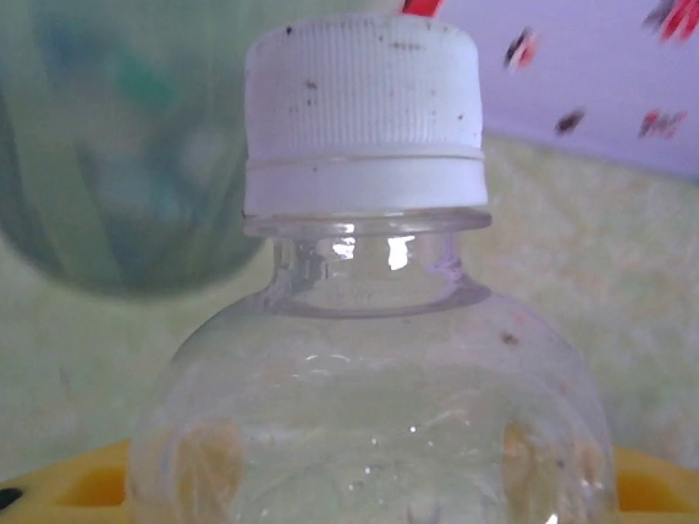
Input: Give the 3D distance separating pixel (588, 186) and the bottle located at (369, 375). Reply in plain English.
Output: Straight line: 0.641 metres.
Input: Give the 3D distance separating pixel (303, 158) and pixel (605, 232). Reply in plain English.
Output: Straight line: 0.593 metres.
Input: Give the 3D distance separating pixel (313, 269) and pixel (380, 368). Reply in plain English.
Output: Straight line: 0.020 metres.
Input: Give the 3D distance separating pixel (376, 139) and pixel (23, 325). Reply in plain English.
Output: Straight line: 0.334 metres.
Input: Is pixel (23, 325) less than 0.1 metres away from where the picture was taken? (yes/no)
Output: no
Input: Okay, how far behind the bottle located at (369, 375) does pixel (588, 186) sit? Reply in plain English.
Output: 0.549 metres.
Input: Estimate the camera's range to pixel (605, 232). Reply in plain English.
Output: That's 0.572 metres.
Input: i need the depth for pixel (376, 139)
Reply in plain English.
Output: Around 0.070 metres.
